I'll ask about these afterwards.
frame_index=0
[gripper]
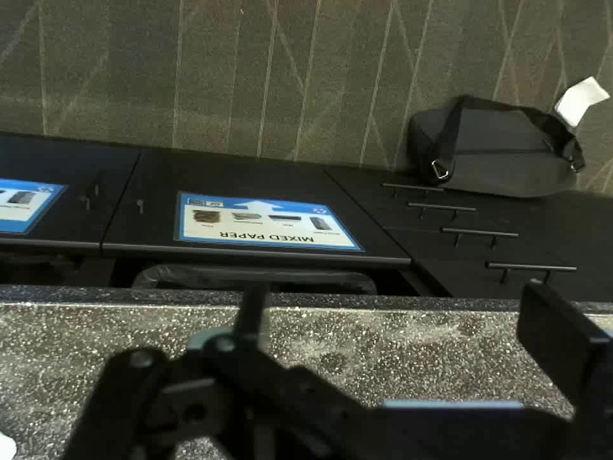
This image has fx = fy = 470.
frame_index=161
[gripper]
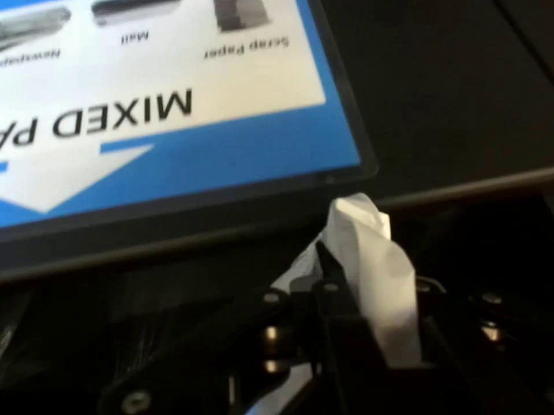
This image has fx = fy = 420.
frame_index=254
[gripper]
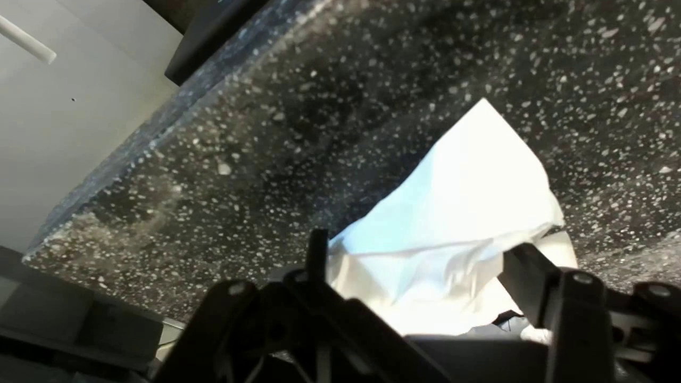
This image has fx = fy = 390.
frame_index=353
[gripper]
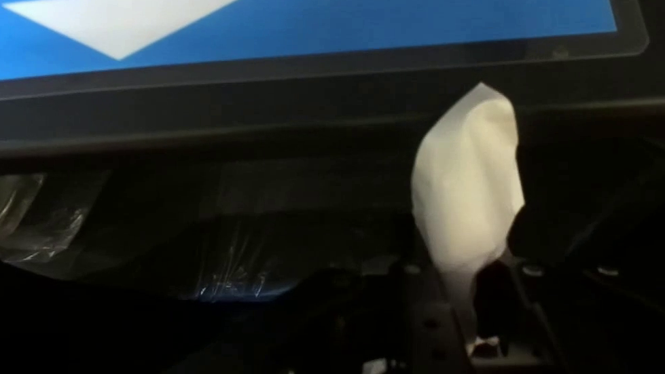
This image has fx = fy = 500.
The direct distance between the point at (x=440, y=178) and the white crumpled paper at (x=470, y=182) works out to 0.007 metres.
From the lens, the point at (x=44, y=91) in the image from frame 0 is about 1.116 metres away.
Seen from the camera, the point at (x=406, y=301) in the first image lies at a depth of 0.552 metres.
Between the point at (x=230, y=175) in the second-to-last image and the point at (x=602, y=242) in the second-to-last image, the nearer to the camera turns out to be the point at (x=230, y=175) in the second-to-last image.
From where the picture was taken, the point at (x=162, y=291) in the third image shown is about 0.204 metres away.
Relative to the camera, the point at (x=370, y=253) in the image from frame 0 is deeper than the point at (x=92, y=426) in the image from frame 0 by 0.616 metres.
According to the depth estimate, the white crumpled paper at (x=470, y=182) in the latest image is 0.124 metres from the camera.
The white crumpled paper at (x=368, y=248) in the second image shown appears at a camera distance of 0.133 metres.
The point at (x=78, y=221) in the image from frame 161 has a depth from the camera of 0.186 metres.
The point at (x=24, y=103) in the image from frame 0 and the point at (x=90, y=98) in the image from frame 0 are 0.148 metres apart.
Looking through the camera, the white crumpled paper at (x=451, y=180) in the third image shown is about 0.140 metres away.
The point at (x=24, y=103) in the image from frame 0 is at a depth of 1.117 metres.
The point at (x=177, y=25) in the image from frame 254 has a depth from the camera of 0.918 metres.
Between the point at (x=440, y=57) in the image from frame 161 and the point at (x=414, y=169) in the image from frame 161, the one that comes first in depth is the point at (x=414, y=169) in the image from frame 161.
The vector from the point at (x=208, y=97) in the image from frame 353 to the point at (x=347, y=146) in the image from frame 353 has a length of 0.044 metres.
